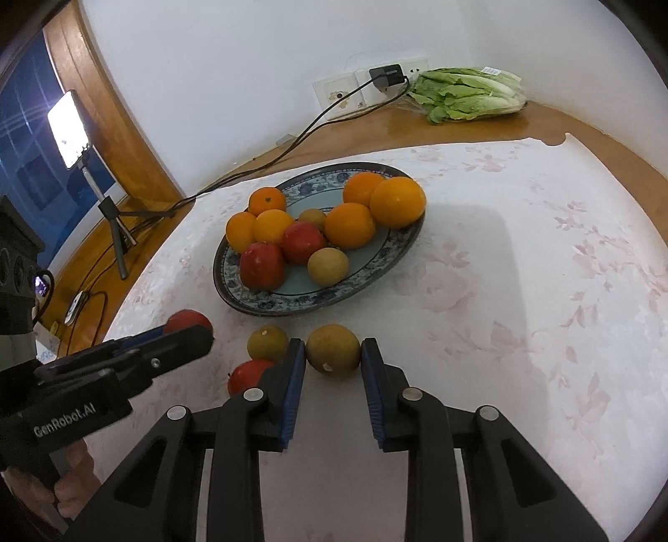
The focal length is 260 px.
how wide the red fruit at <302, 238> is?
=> 2.9 cm
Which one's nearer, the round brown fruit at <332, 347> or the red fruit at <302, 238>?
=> the round brown fruit
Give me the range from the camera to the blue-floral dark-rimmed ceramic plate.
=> 25.0 cm
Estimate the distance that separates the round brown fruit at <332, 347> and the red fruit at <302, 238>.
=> 7.9 cm
